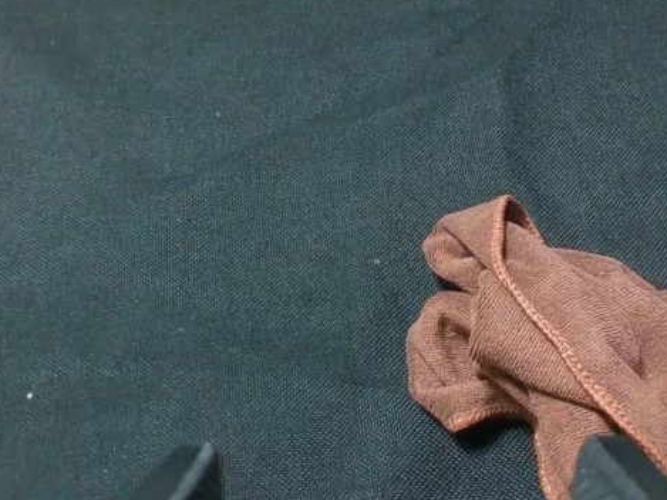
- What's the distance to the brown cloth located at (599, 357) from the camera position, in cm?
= 31.1
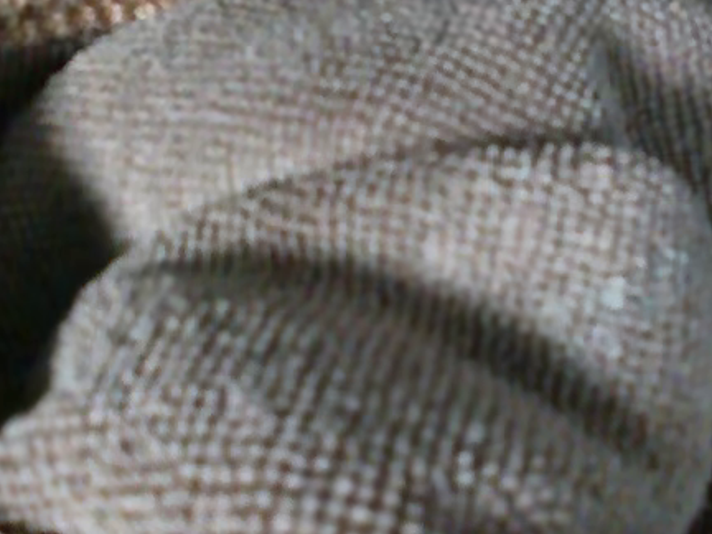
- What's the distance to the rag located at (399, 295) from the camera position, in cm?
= 8.1
